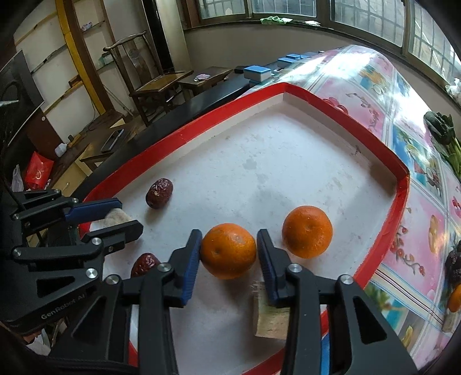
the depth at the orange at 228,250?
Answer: 0.097m
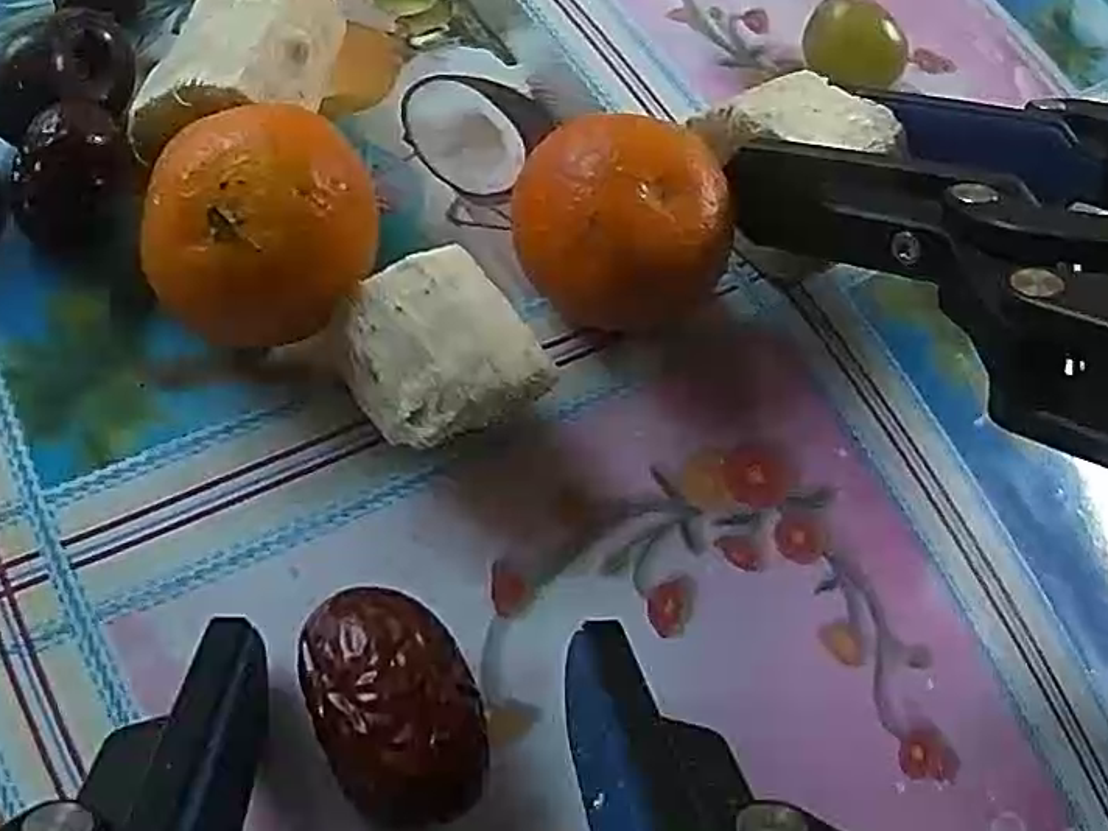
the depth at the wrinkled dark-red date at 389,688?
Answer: 0.113m
